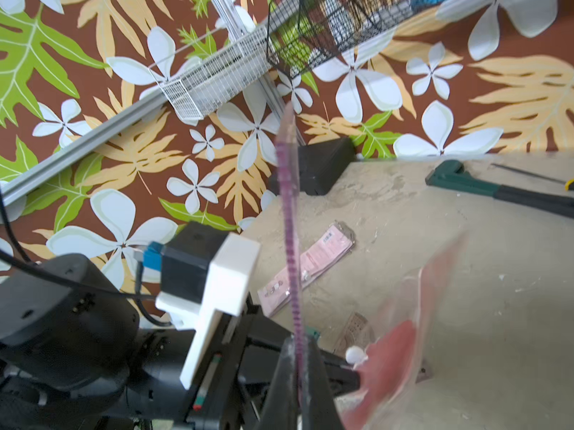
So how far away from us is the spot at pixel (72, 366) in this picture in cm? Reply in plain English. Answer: The camera is 14.7 cm from the spot at pixel (72, 366).
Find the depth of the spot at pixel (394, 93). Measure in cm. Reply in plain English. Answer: Roughly 53.1 cm.
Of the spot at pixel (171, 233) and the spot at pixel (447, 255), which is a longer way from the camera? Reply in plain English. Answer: I'd go with the spot at pixel (171, 233).
